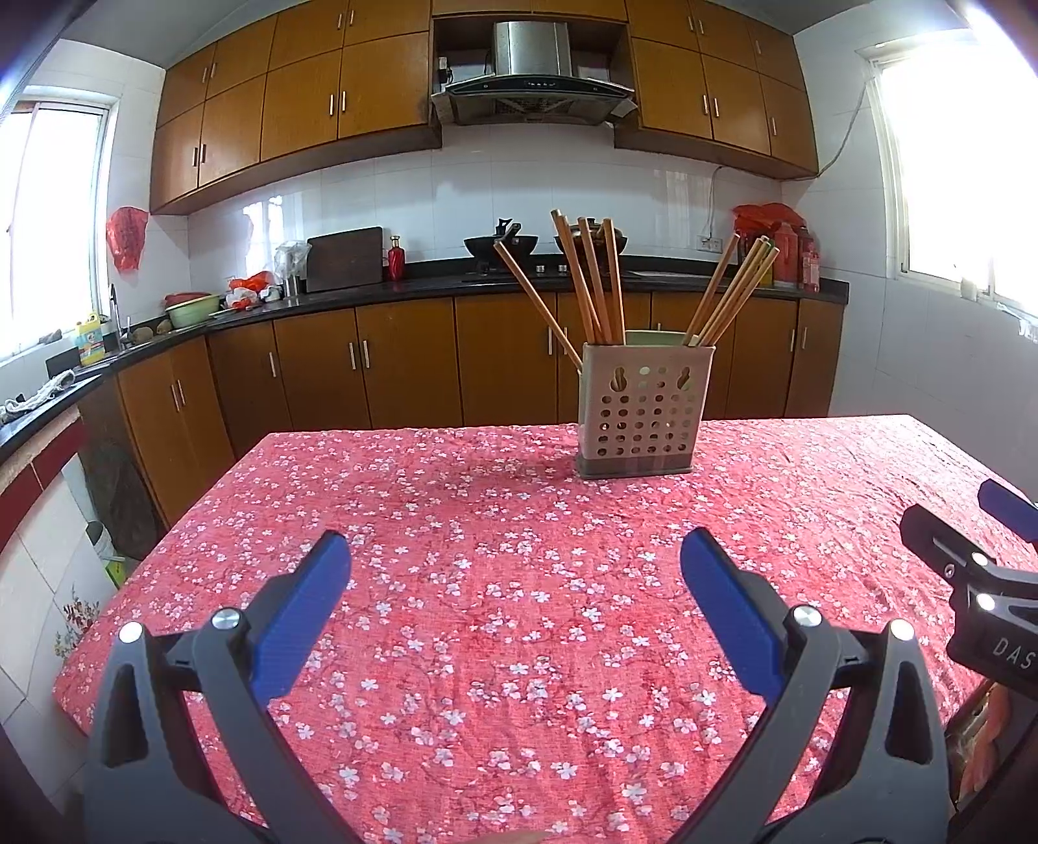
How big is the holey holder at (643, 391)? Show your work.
Physical span ≈ 15.1 cm
Edges: (642, 475), (648, 331)
Span in the image = √((648 - 642)² + (475 - 331)²) = 144 px
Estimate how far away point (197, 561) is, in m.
0.264
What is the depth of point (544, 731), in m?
0.166
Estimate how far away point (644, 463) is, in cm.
40.3
